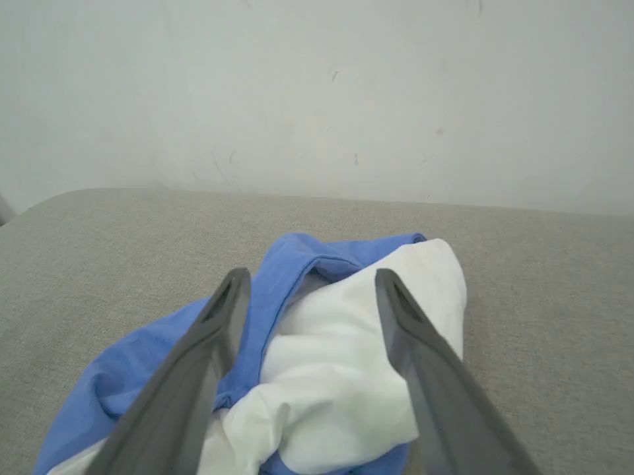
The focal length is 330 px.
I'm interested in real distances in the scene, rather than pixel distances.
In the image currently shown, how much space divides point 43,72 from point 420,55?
0.654m

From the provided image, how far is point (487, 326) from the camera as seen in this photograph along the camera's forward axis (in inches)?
9.68

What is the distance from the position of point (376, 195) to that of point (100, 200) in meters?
0.441

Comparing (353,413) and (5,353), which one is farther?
(5,353)

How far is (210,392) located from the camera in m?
0.075

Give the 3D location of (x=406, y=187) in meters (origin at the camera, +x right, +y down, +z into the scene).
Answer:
(0.149, -0.083, 0.548)

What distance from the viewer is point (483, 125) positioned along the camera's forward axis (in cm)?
45.6

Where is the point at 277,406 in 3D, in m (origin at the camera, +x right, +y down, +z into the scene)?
(-0.018, 0.078, 0.151)

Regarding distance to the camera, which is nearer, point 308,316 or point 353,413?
point 353,413

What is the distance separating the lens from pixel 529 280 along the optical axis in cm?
28.1

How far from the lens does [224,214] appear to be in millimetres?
417

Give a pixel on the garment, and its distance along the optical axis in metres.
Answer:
(329, 356), 0.165 metres

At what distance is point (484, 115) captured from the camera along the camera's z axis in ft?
1.470

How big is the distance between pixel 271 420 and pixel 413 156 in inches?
17.70

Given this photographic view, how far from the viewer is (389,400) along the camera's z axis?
147 millimetres

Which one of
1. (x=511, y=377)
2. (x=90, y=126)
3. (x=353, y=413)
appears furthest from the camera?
(x=90, y=126)

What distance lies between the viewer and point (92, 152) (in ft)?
2.215

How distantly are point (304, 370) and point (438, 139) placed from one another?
42.8 centimetres
